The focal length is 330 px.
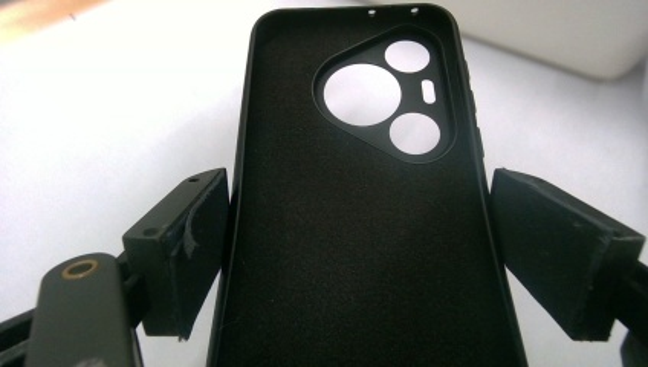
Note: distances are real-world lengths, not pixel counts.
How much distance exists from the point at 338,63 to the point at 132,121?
0.132 metres

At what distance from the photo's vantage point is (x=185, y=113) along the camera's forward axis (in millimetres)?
190

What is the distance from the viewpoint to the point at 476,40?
0.246m

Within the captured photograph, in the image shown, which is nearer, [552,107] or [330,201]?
[330,201]

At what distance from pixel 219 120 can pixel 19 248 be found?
0.348 ft

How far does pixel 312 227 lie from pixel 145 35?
0.224 meters

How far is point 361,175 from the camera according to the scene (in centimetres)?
9.2

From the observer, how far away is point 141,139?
0.177 m

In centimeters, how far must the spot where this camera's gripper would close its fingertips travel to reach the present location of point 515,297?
8.0

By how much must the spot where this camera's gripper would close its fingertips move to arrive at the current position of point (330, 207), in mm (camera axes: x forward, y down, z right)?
(-22, 4, -8)

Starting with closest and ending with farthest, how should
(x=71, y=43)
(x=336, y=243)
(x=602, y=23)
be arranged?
(x=336, y=243), (x=602, y=23), (x=71, y=43)

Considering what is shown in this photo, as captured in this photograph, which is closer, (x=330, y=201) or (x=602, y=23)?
(x=330, y=201)

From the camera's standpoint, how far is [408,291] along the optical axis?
0.081m

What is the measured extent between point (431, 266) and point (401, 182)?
0.023m

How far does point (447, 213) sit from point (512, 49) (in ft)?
0.682

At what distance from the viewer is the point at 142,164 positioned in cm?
16.8

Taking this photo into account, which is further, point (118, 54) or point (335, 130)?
point (118, 54)

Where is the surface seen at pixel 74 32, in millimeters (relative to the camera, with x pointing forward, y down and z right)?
(231, -106, -175)

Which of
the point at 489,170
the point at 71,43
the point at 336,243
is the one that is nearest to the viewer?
the point at 336,243

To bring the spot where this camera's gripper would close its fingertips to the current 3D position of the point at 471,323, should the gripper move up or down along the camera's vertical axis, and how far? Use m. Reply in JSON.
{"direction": "down", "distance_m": 0.031}

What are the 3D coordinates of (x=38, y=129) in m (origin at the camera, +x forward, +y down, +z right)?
(0.178, -0.030, -0.154)

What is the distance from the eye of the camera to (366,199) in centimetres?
9.0

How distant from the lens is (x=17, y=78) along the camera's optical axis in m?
0.200

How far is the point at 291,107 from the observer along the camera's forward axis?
0.102 m

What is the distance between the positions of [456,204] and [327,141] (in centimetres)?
3.9

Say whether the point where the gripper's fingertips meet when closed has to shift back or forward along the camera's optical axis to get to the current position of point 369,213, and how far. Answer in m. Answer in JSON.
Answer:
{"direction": "back", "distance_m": 0.023}

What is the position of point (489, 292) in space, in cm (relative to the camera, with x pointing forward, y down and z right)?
(8.0, 2.6, 4.0)
